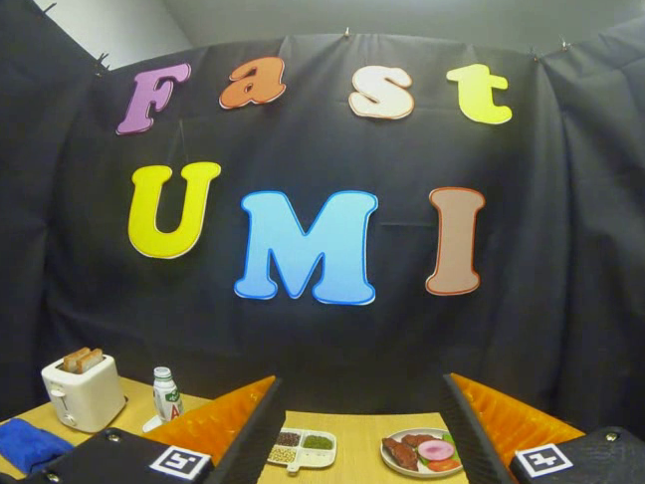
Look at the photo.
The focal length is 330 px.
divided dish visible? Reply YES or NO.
YES.
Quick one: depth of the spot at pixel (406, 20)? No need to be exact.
111 centimetres.
